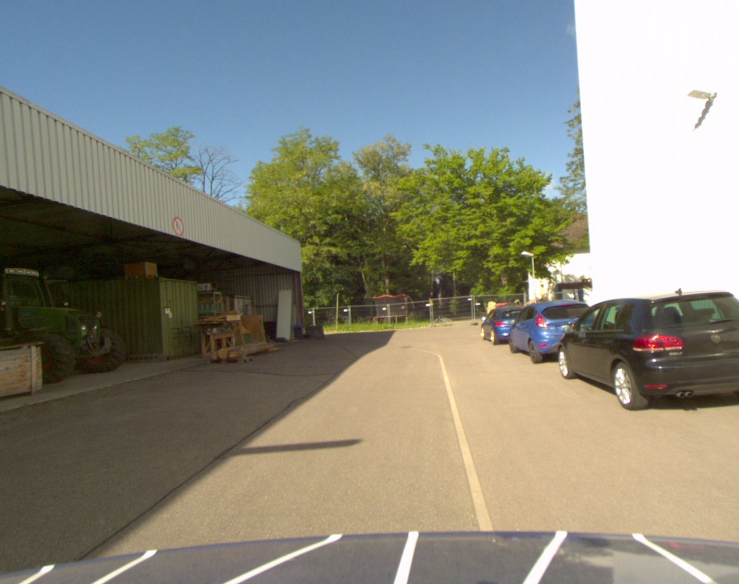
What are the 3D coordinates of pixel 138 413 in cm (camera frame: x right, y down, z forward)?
(-394, 212, 798)

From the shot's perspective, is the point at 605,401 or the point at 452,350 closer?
the point at 605,401

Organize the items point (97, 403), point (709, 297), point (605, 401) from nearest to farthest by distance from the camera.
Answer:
point (605, 401) < point (97, 403) < point (709, 297)

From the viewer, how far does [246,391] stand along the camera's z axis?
31.2 feet

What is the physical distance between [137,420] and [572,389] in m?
7.37

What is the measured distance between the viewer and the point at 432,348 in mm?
17692

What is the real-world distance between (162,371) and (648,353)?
13.2m

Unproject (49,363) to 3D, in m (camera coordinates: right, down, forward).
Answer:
(-7.36, 1.70, 11.03)

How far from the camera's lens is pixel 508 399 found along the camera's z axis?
7383 mm

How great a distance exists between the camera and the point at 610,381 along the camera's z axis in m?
5.58

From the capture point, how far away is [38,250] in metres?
19.6

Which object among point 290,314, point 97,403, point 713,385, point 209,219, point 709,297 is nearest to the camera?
point 713,385

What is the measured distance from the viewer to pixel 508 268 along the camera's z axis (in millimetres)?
38831

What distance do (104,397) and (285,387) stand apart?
371 centimetres

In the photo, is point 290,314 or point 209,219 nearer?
point 209,219

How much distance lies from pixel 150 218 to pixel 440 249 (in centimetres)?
2452

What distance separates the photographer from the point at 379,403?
7777 mm

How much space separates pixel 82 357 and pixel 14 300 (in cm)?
238

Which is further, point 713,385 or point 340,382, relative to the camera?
point 340,382

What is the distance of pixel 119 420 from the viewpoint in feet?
24.4

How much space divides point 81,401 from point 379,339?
16164 mm

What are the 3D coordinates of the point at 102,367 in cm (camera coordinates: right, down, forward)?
(-729, 215, 1296)

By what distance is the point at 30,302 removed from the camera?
12.7 meters
